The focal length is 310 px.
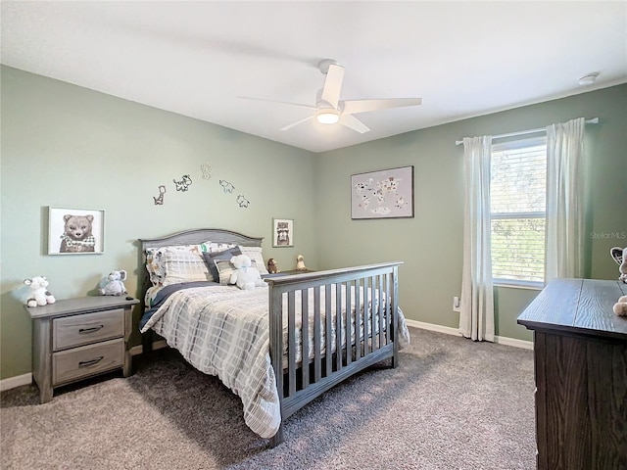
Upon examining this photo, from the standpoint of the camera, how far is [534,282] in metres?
3.13

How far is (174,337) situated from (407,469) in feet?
6.19

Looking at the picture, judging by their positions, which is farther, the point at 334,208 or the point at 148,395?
the point at 334,208

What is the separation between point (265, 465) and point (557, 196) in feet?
10.5

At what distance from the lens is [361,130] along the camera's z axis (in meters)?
2.85

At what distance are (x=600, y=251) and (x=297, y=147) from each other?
12.1 feet

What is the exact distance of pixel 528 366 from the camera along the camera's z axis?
2686mm

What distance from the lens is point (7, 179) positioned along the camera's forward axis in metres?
2.38

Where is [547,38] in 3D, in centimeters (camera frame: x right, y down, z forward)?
(153, -128, 204)

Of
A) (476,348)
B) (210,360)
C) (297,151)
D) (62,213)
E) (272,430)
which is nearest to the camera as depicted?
(272,430)

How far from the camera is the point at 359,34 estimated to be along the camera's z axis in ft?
6.58

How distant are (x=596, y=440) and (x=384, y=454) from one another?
39.2 inches

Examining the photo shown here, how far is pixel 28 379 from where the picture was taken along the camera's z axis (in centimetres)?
247

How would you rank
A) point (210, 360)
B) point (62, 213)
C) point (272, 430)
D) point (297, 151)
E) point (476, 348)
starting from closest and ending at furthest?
point (272, 430) < point (210, 360) < point (62, 213) < point (476, 348) < point (297, 151)

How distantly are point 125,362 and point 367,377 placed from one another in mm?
1961

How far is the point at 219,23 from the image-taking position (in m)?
1.91

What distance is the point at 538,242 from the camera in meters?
3.12

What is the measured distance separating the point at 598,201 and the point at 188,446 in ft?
12.1

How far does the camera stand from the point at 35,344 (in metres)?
2.31

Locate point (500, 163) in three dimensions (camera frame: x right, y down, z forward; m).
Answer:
(2.00, -0.77, 3.33)

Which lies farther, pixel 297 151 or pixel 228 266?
pixel 297 151

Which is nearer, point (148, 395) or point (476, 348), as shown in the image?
point (148, 395)

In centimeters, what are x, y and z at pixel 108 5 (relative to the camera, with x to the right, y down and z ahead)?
(-115, -129, 175)
